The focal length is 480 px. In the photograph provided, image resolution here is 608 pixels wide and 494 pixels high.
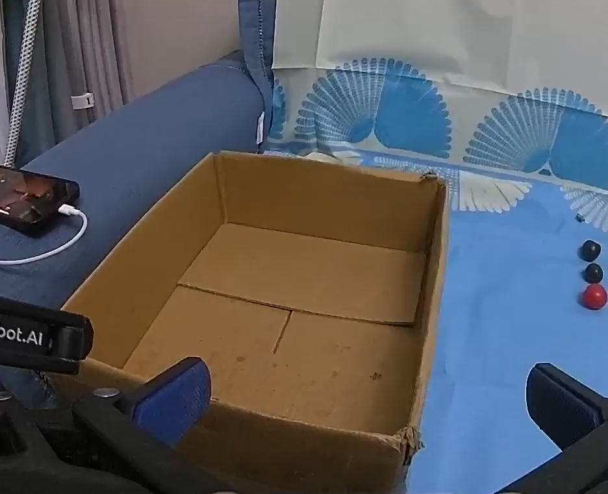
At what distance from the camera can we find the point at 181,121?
2.105 feet

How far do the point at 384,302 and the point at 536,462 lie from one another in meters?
0.23

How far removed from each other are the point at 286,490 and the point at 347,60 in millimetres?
659

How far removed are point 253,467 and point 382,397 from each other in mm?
139

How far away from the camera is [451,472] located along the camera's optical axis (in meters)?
0.36

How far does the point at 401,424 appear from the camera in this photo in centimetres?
37.5

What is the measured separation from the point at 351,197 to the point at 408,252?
0.311 feet

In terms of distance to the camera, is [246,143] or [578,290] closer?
[578,290]

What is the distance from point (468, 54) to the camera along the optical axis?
2.305 feet

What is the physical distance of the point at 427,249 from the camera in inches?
22.07

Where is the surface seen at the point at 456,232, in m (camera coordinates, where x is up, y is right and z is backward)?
(0.021, 0.210, -0.649)

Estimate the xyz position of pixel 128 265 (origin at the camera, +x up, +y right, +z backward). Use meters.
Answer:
(-0.017, -0.166, -0.437)

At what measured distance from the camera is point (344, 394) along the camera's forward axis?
0.41 m

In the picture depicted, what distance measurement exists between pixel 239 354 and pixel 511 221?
1.430ft

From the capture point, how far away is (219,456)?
0.32m

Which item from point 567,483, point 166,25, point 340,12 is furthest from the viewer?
point 166,25

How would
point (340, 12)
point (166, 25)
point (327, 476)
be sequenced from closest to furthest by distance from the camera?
point (327, 476)
point (340, 12)
point (166, 25)

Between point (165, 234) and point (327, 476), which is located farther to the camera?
point (165, 234)

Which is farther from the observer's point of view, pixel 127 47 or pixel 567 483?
pixel 127 47

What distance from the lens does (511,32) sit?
66.7 cm

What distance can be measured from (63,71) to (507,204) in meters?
0.87

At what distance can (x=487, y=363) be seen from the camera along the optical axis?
18.01 inches

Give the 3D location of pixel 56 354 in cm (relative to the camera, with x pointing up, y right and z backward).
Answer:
(-3.4, -8.2, -14.2)
